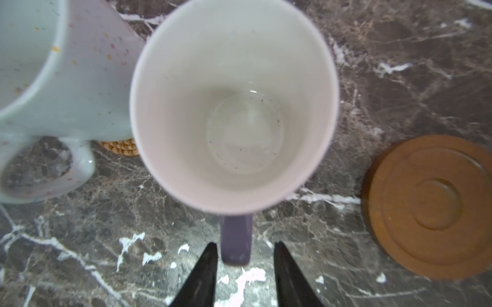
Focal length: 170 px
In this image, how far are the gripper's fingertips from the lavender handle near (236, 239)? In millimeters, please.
Approximately 19 millimeters.
